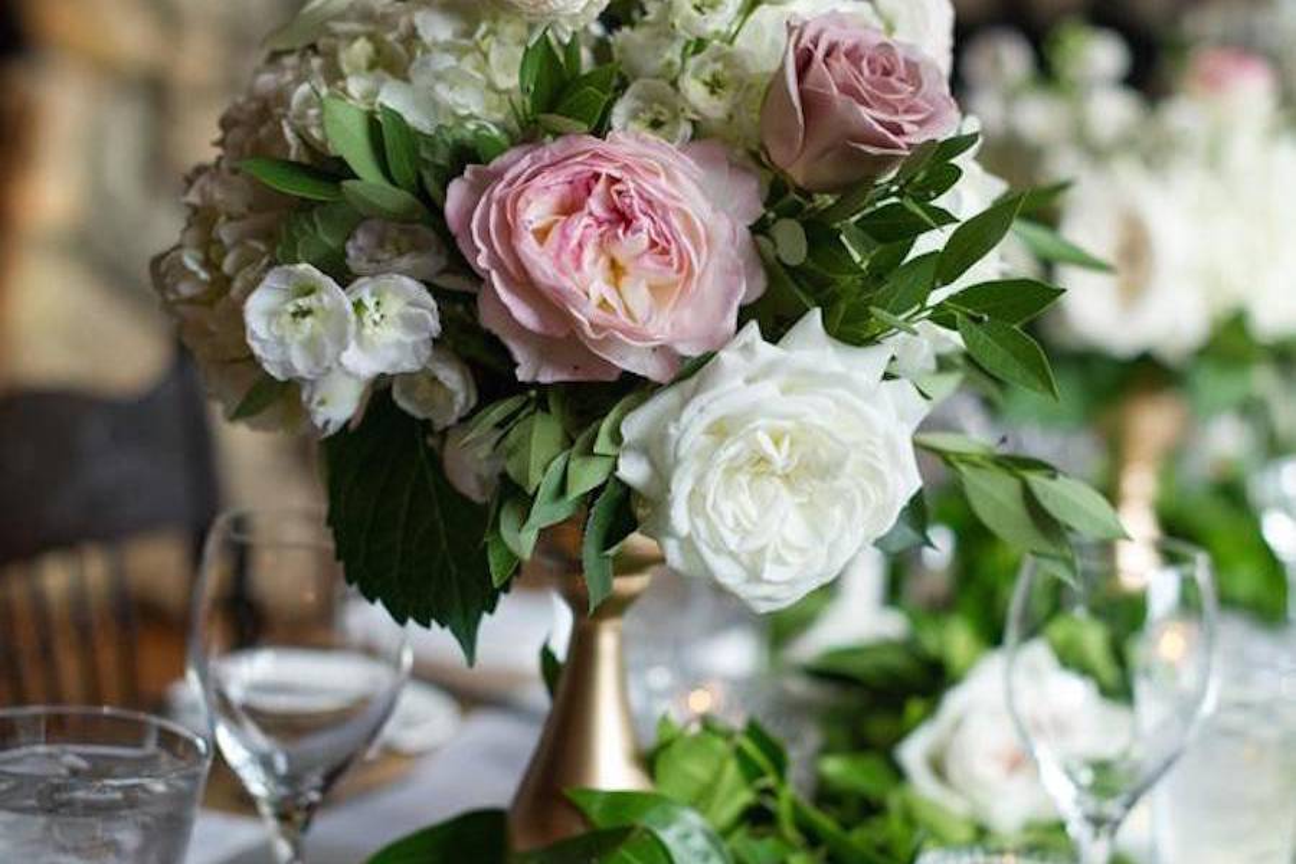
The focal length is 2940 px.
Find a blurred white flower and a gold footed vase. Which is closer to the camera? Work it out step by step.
Blurred white flower: at (994, 748), depth ~ 118.8 cm
Gold footed vase: at (583, 696), depth ~ 105.8 cm
Comparison: 105.8 < 118.8
Answer: gold footed vase
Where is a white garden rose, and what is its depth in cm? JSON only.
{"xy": [774, 462], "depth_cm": 89.3}
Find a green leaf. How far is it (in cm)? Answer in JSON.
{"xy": [406, 526], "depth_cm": 96.1}
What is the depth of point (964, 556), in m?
1.417
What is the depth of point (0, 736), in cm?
92.9
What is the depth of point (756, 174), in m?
0.936
